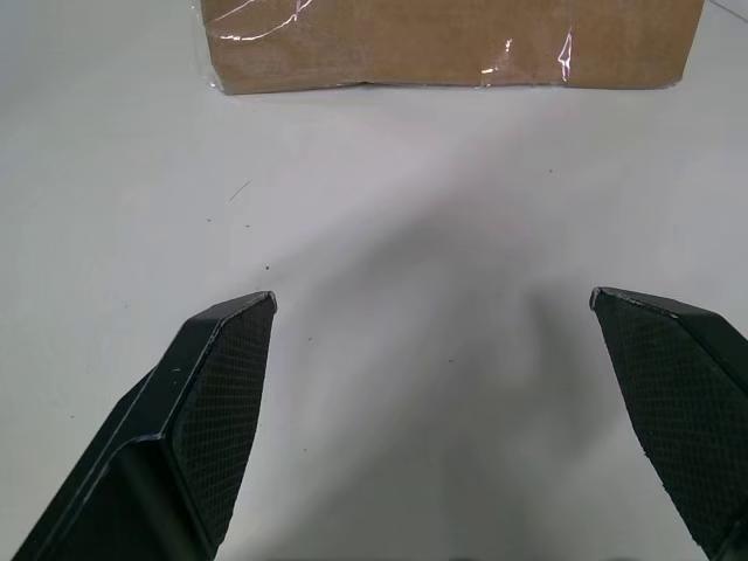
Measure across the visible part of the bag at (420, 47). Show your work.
Actual size ≈ 20.5 cm
Edges: (208, 47), (690, 47)
Size in pixels = 690 − 208 = 482 px
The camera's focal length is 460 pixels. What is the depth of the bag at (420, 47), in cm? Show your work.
Depth = focal length × actual size / size in pixels = 460 × 20.5 / 482 = 19.6 cm
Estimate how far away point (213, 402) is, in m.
0.07
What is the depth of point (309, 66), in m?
0.19
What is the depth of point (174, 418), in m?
0.06
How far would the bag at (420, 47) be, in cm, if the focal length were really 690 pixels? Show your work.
Depth = focal length × actual size / size in pixels = 690 × 20.5 / 482 = 29.3 cm
